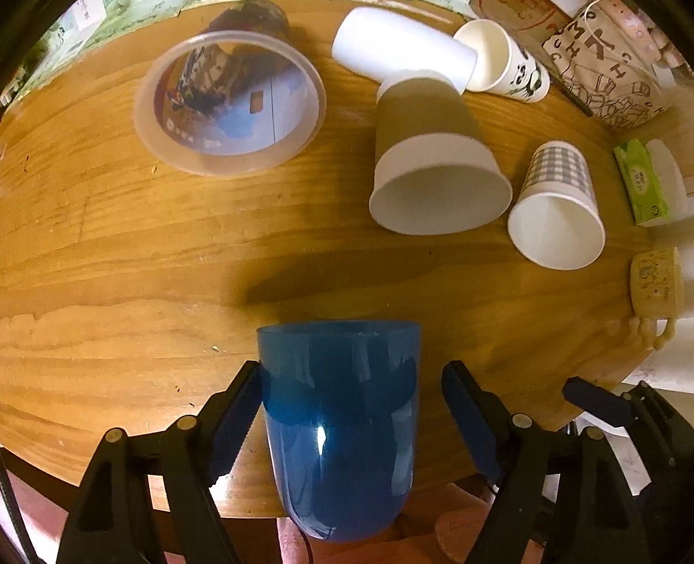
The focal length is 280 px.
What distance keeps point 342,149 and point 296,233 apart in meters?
0.062

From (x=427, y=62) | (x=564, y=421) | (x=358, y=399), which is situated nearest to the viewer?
(x=358, y=399)

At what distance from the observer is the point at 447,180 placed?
11.5 centimetres

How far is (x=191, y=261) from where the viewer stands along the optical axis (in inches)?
5.41

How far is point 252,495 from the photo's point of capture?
12.9cm

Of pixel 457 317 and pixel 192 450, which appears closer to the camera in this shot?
pixel 192 450

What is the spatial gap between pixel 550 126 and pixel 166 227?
370mm

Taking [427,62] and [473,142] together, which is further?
[427,62]

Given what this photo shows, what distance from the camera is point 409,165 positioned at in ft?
0.335

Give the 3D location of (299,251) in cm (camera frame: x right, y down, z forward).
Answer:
(-2.6, -1.7, 15.0)

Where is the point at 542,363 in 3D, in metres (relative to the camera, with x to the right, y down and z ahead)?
(0.158, 0.065, 0.179)

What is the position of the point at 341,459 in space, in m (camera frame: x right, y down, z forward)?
(-0.002, 0.059, 0.081)

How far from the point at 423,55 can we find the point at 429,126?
0.075 meters

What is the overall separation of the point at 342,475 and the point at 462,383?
0.178 feet

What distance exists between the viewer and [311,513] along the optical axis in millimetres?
83

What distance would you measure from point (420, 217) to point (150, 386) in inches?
7.18

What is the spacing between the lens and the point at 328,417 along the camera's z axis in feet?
0.268

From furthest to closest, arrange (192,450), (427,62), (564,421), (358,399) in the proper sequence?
1. (564,421)
2. (427,62)
3. (358,399)
4. (192,450)

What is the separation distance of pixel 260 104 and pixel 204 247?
0.098 meters

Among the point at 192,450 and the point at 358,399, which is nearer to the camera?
the point at 192,450

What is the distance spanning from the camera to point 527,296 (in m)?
0.180

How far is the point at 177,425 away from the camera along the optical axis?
0.066 m

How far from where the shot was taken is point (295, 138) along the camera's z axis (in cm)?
13.2
